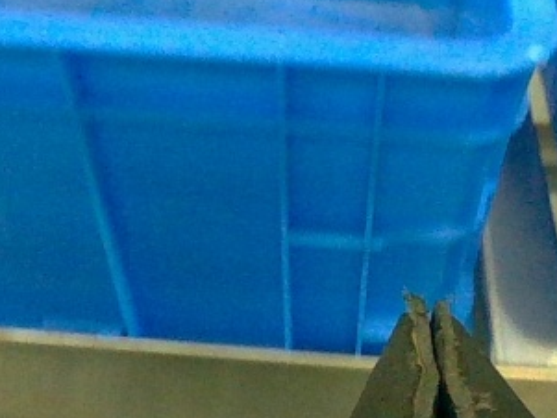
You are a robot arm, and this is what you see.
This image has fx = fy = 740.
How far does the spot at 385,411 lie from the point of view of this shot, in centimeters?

7.8 centimeters

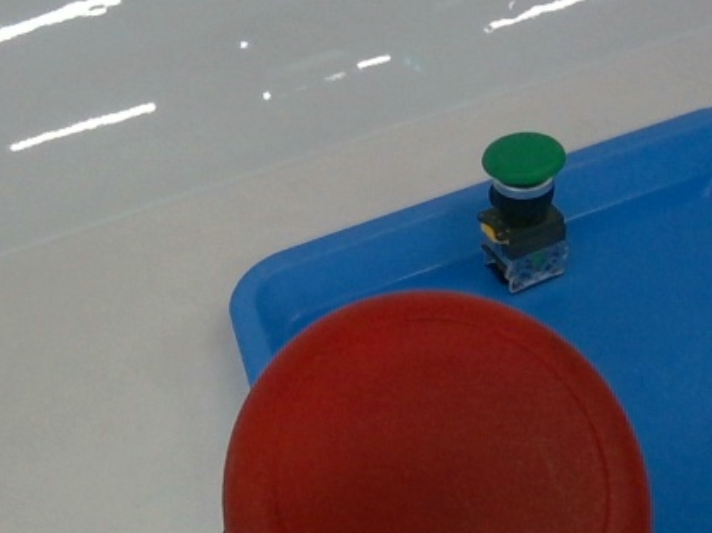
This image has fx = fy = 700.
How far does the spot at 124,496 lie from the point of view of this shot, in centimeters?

31.6 centimeters

